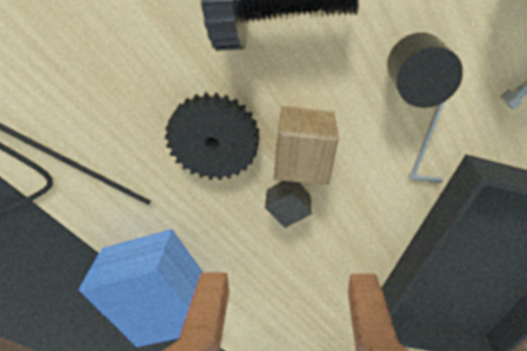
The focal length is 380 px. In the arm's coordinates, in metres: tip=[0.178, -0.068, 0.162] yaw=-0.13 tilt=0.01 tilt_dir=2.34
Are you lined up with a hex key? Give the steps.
Hex key: pixel (424, 148)
Going straight down, the gripper lands at: (290, 170)
Gap right in the image ~ 0.079 m
Gap up in the image ~ -0.002 m
Image right, in the arm's axes = (cos(yaw), sin(yaw)) = (cos(-0.13), sin(-0.13)) = (0.992, -0.130)
Image up, in the arm's axes = (-sin(yaw), cos(yaw)) = (0.130, 0.992)
Move = gap right * image right + gap up * image up = 0.079 * (0.992, -0.130) + (-0.002) * (0.130, 0.992) = (0.078, -0.012) m
New position = tip + move = (0.178, -0.068) + (0.078, -0.012) = (0.256, -0.080) m
Length of the move = sqrt(0.078**2 + (-0.012)**2) = 0.079 m
Lined up (within 0.02 m)? 0.079 >= 0.02, so no
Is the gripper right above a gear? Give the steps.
Gear: pixel (220, 125)
Going straight down, the gripper lands at: (290, 170)
Gap right in the image ~ -0.040 m
Gap up in the image ~ 0.017 m
Image right, in the arm's axes = (cos(yaw), sin(yaw)) = (cos(-0.13), sin(-0.13)) = (0.992, -0.130)
Image up, in the arm's axes = (-sin(yaw), cos(yaw)) = (0.130, 0.992)
Move = gap right * image right + gap up * image up = -0.040 * (0.992, -0.130) + 0.017 * (0.130, 0.992) = (-0.037, 0.022) m
New position = tip + move = (0.178, -0.068) + (-0.037, 0.022) = (0.141, -0.046) m
Length of the move = sqrt((-0.037)**2 + 0.022**2) = 0.043 m
Lined up (within 0.02 m)? 0.043 >= 0.02, so no
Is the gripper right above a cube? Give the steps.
Cube: pixel (305, 146)
Going straight down, the gripper lands at: (290, 170)
Gap right in the image ~ 0.007 m
Gap up in the image ~ 0.016 m
Image right, in the arm's axes = (cos(yaw), sin(yaw)) = (cos(-0.13), sin(-0.13)) = (0.992, -0.130)
Image up, in the arm's axes = (-sin(yaw), cos(yaw)) = (0.130, 0.992)
Move = gap right * image right + gap up * image up = 0.007 * (0.992, -0.130) + 0.016 * (0.130, 0.992) = (0.009, 0.015) m
New position = tip + move = (0.178, -0.068) + (0.009, 0.015) = (0.187, -0.053) m
Length of the move = sqrt(0.009**2 + 0.015**2) = 0.017 m
Lined up (within 0.02 m)? 0.017 < 0.02, so yes
